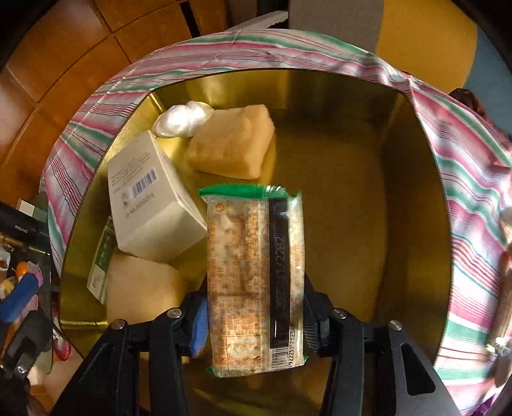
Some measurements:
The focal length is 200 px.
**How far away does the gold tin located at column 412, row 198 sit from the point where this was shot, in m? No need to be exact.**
Roughly 0.12 m.

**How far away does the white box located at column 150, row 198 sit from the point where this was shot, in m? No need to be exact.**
Roughly 0.11 m.

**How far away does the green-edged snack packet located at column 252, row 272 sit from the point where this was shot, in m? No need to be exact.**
Roughly 0.09 m.

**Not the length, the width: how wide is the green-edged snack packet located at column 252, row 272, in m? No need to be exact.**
Roughly 0.05 m.

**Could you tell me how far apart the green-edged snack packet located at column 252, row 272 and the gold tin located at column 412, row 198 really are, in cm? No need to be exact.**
Roughly 13 cm.

